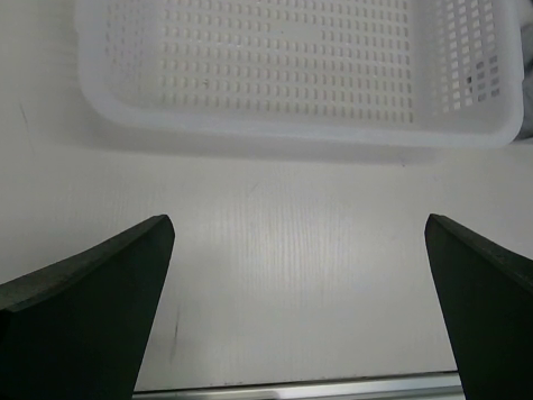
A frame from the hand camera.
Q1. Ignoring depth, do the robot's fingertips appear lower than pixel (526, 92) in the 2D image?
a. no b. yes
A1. b

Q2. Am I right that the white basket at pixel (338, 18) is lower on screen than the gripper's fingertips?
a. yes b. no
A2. b

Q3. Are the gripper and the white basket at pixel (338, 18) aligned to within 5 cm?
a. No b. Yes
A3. a

